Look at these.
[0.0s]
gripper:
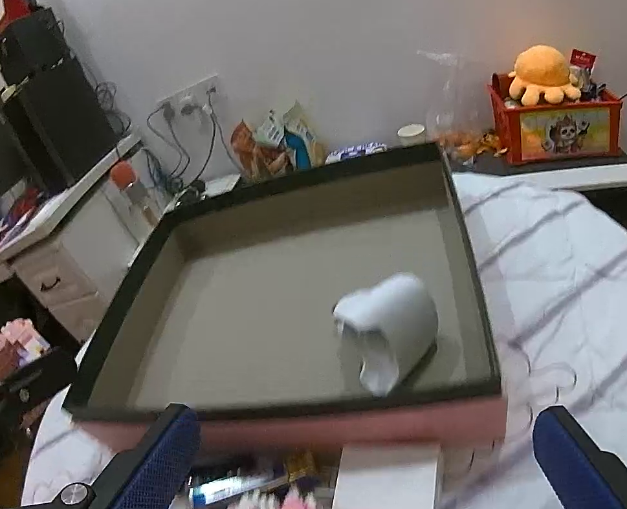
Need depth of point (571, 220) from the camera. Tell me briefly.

Measured from the camera, point (571, 220) is 10.6 inches away.

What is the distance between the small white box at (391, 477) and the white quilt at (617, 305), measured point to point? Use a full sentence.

The real-world distance between the small white box at (391, 477) and the white quilt at (617, 305) is approximately 7.0 inches.

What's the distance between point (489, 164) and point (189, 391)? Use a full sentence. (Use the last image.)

The segment joining point (489, 164) and point (189, 391) has a length of 36.6 inches.

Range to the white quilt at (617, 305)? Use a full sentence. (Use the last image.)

The image puts the white quilt at (617, 305) at a depth of 7.8 inches.

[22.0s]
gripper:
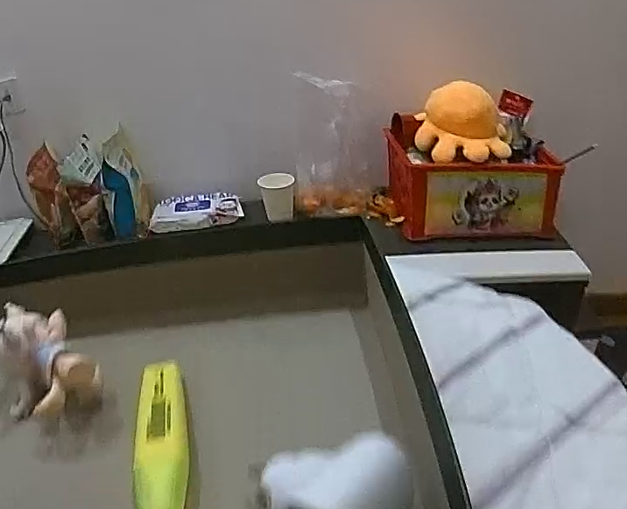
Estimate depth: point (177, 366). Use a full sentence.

From the viewpoint of this photo, point (177, 366) is 11.4 inches away.

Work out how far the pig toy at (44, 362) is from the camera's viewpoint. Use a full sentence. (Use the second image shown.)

The range from the camera to the pig toy at (44, 362) is 10.2 inches.

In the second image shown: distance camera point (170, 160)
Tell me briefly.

The distance between the lens and point (170, 160) is 45.8 inches.

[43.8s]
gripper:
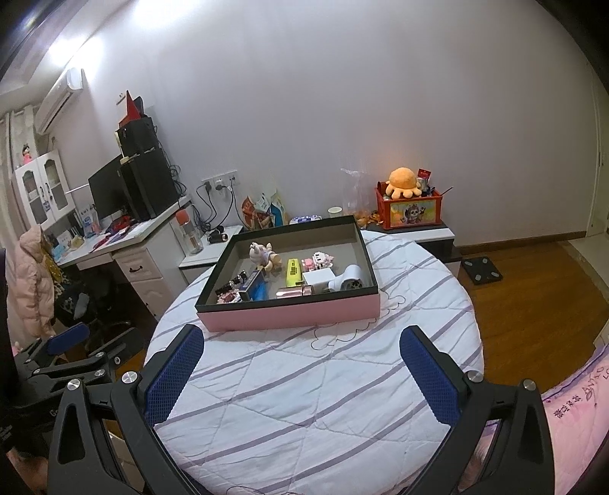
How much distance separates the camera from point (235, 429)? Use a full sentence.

In this image, the depth of point (235, 429) is roughly 8.7 inches.

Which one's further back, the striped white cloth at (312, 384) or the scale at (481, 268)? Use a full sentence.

Checking the striped white cloth at (312, 384) against the scale at (481, 268), the farther from the camera turns out to be the scale.

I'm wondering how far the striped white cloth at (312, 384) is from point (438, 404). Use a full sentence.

In the real scene, point (438, 404) and the striped white cloth at (312, 384) are separated by 8.8 inches, point to point.

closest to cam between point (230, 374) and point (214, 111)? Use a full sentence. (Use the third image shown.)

Comparing point (230, 374) with point (214, 111), the nearer to the camera is point (230, 374).

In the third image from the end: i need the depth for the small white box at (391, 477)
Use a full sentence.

The image puts the small white box at (391, 477) at a depth of 6.4 inches.

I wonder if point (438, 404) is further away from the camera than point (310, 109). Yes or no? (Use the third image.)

No.

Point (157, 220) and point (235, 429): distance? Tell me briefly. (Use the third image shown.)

From point (157, 220) to point (235, 429) it is 45.9 inches.

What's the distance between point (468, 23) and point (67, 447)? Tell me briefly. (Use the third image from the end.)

The distance from point (468, 23) to point (67, 447) is 47.0 inches.

